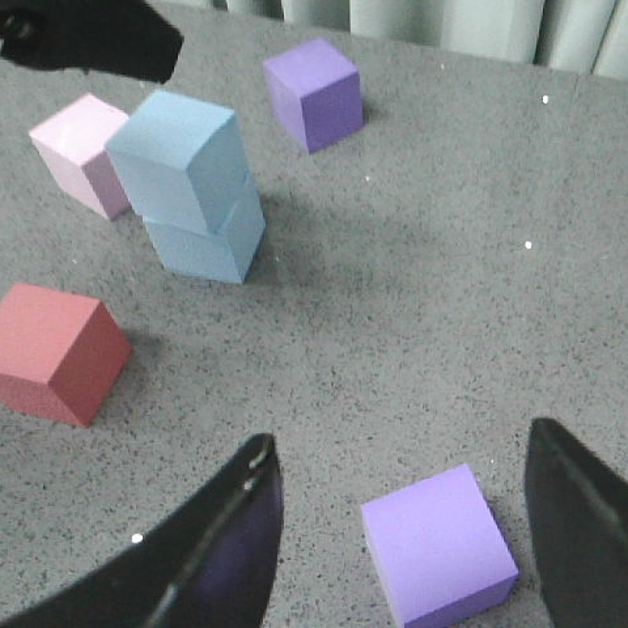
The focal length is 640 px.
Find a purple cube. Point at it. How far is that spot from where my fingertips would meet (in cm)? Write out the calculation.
Where the fingertips would meet: at (414, 475), depth ~ 11.7 cm
Purple cube: at (444, 561), depth ~ 31.4 cm
Ahead = object depth - fingertip depth = 31.4 - 11.7 = 19.7 cm
Right of the fingertips ~ 2.0 cm
Down from the fingertips ~ 9.6 cm
Total distance = sqrt(ahead**2 + right**2 + down**2) = sqrt(19.7**2 + 2.0**2 + 9.6**2) = 22.0 cm
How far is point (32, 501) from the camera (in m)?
0.392
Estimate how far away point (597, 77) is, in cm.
63.3
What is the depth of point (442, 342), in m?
0.459
